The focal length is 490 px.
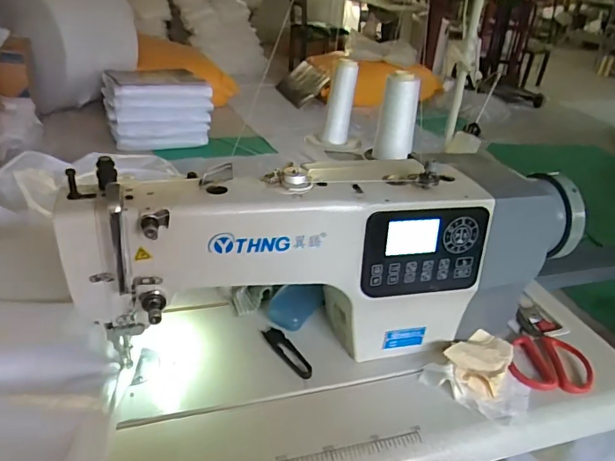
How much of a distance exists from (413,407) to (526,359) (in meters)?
0.194

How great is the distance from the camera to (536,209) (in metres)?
0.613

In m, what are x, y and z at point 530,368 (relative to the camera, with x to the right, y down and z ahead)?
(0.291, 0.180, 0.645)

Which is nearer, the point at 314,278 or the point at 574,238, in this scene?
the point at 314,278

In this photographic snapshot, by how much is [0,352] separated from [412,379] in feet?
1.627

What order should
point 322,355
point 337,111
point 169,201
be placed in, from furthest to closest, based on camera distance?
point 337,111 > point 322,355 > point 169,201

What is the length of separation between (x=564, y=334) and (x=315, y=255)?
0.433 metres

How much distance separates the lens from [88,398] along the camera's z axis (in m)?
0.535

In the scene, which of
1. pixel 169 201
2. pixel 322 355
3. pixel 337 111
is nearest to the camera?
pixel 169 201

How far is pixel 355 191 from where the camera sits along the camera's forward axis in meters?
0.535

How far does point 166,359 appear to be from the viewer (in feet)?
2.002

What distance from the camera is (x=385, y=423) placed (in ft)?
1.819

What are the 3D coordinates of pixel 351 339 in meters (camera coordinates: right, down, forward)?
(0.055, 0.136, 0.617)

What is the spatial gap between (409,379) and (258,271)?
9.51 inches

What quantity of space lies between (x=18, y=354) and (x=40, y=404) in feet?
0.296

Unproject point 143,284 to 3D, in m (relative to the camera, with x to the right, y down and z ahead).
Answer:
(-0.165, 0.055, 0.497)

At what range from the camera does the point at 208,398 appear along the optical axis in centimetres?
56.7

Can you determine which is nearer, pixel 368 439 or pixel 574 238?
pixel 368 439

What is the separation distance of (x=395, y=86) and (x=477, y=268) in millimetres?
448

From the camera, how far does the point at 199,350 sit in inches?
24.74

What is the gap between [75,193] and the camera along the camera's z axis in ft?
1.550

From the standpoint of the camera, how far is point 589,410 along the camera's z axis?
591 mm
